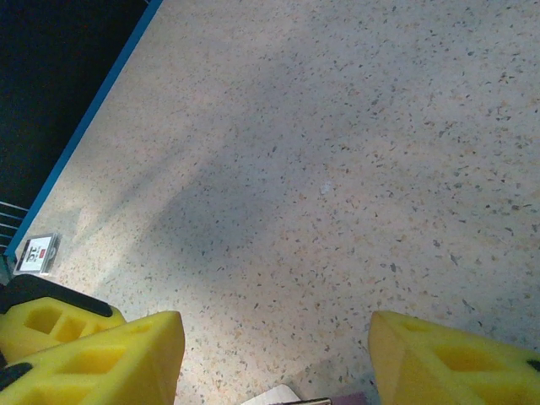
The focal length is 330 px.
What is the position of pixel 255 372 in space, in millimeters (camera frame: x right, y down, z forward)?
(-10, 108, 213)

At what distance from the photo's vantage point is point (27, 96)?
1.734 feet

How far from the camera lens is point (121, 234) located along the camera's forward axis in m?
0.36

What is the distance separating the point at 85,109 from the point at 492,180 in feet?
2.10

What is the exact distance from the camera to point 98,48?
1.878 feet

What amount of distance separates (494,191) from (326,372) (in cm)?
13.5

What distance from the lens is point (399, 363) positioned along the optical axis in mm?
73

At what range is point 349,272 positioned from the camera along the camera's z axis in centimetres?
20.1

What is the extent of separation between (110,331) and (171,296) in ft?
0.71

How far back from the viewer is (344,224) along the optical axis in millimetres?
214

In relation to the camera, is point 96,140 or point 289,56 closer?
point 289,56

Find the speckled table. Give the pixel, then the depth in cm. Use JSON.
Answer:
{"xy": [337, 169], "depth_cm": 23.1}

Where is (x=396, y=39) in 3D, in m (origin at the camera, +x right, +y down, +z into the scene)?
(0.092, -0.123, 0.242)

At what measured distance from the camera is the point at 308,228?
0.23 meters

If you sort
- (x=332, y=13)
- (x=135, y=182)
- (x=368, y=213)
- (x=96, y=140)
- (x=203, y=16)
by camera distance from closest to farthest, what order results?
(x=368, y=213), (x=332, y=13), (x=135, y=182), (x=203, y=16), (x=96, y=140)

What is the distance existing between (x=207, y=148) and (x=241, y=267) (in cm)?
13.5

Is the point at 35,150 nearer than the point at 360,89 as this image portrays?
No

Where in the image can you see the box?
(279,394)

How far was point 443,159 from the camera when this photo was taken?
192 millimetres
